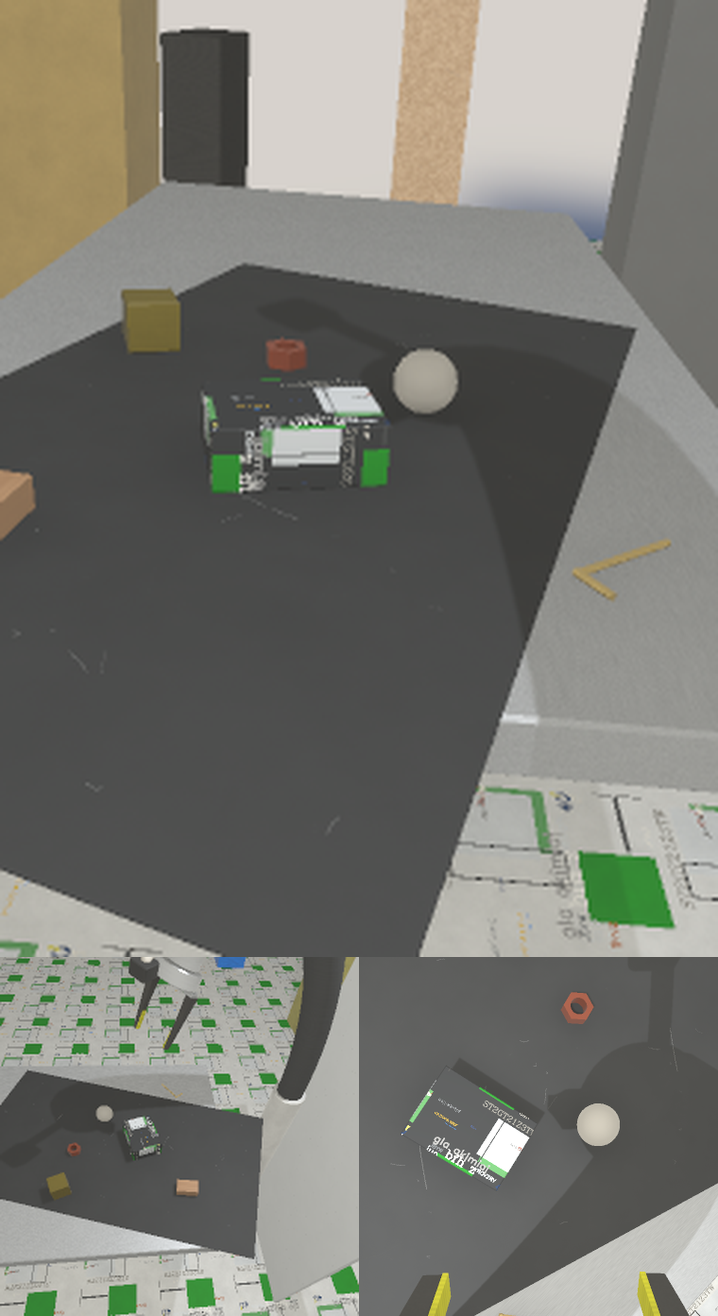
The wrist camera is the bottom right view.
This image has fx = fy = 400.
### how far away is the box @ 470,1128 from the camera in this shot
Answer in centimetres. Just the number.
34.2

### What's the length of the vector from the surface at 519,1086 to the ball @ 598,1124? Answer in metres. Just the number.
0.086

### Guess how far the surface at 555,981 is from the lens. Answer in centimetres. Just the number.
39.6

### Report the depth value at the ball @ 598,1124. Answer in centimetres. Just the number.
35.6

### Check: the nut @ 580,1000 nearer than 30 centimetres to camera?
no

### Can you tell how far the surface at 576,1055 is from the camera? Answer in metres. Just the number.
0.396

